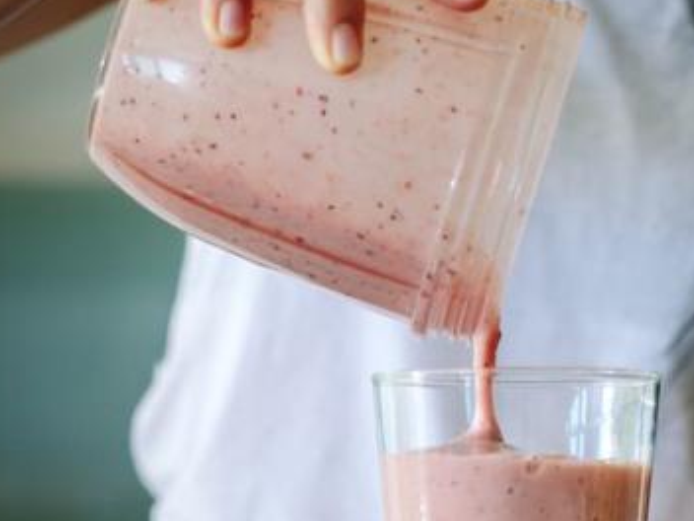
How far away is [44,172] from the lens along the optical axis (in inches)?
125

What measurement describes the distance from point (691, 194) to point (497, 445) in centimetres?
53

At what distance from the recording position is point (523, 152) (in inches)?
32.0

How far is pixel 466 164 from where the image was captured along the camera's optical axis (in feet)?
2.64

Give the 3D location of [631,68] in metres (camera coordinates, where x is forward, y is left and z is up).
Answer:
(1.30, -0.17, 0.11)

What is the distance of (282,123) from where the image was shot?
2.68 ft

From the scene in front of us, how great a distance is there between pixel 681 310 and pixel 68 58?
2042 mm

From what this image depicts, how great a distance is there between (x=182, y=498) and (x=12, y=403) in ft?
6.35

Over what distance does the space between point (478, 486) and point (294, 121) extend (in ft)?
0.49

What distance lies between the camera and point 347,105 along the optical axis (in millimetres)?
809

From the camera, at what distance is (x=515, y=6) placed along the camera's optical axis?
32.0 inches

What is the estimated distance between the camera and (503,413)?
78cm

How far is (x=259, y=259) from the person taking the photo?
85 cm

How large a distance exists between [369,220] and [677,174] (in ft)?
1.65

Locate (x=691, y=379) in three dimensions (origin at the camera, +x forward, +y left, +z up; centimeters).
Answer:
(125, -20, -7)

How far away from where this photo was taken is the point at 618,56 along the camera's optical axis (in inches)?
51.3

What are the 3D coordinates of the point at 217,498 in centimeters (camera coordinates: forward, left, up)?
(129, 7, -14)

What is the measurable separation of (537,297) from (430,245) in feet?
1.50
